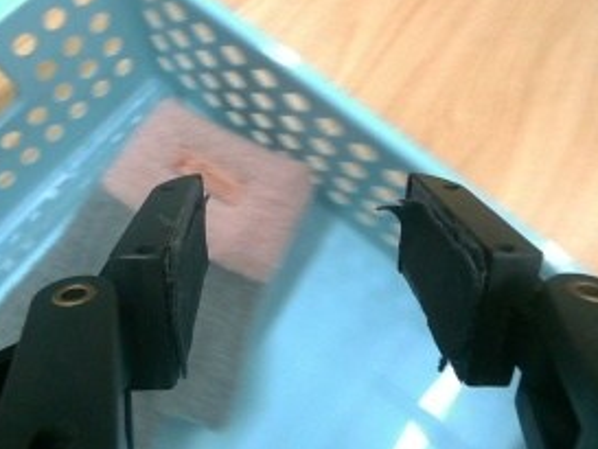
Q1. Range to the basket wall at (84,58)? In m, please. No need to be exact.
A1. 0.20

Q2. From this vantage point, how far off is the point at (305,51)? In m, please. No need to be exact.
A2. 0.26

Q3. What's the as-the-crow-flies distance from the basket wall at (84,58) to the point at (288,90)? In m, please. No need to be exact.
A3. 0.09

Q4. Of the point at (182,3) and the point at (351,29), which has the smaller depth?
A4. point at (182,3)

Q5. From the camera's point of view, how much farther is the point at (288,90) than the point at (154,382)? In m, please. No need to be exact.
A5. 0.09

